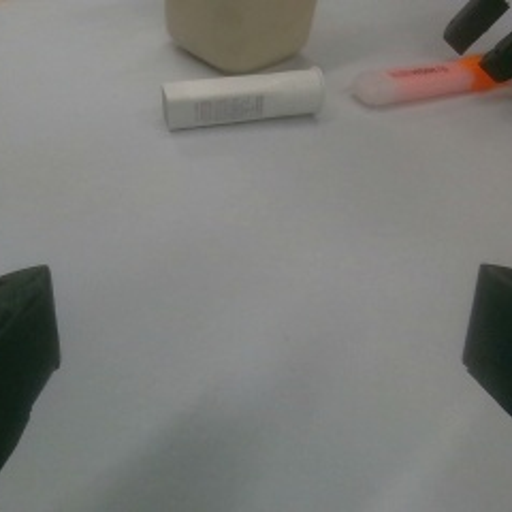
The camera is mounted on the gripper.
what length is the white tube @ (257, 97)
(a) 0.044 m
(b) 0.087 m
(b)
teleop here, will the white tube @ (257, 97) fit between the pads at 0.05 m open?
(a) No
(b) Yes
(b)
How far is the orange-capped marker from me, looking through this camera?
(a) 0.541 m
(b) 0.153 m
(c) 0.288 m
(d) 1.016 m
(c)
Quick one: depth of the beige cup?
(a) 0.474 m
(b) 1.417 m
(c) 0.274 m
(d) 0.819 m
(c)
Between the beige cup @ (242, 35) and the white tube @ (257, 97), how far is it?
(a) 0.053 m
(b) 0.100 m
(a)
